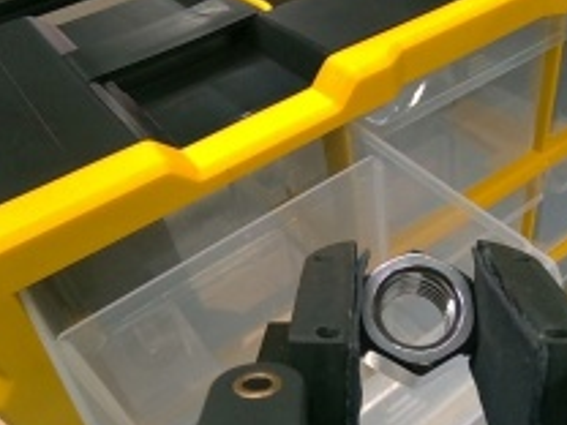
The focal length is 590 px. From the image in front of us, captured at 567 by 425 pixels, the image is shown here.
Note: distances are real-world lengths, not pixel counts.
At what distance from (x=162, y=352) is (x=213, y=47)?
4.73 inches

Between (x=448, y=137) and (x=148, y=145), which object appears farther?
(x=448, y=137)

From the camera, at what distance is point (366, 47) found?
20.8 cm

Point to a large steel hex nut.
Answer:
(418, 314)

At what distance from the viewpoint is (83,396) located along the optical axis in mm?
149

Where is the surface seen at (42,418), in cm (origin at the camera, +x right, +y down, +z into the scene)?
(-7.6, 6.6, 19.4)

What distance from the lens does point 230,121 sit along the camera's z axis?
0.667 feet

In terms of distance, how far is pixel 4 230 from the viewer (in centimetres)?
16.6

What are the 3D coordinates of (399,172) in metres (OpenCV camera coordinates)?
(0.039, -0.013, 0.196)

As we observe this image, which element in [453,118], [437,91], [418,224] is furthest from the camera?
[453,118]

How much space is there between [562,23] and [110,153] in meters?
0.190

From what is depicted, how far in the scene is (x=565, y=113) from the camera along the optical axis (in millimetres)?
300

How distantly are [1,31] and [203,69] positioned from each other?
0.097m

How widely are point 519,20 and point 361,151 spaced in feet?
0.287

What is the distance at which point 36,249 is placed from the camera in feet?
0.548

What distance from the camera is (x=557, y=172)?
31.2 cm

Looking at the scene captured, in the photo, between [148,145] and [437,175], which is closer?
[148,145]

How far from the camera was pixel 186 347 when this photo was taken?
19.2 cm
